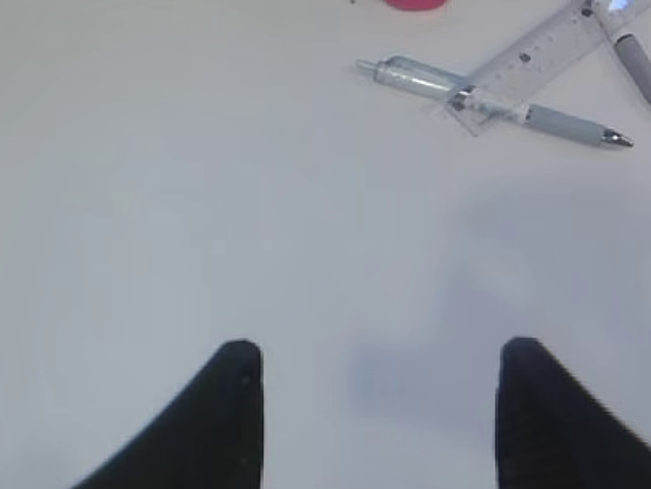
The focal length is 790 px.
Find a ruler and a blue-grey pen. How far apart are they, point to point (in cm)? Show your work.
Ruler: at (548, 49), depth: about 43.1 cm
Blue-grey pen: at (402, 73), depth: about 42.3 cm
Difference in the image plane: about 8.1 cm
Depth difference = 43.1 - 42.3 = 0.8 cm
Distance = sqrt(difference in the image plane^2 + depth difference^2) = sqrt(8.1^2 + 0.8^2) = 8.1 cm
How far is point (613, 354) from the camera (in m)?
0.36
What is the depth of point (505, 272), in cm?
37.7
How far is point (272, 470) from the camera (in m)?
0.33
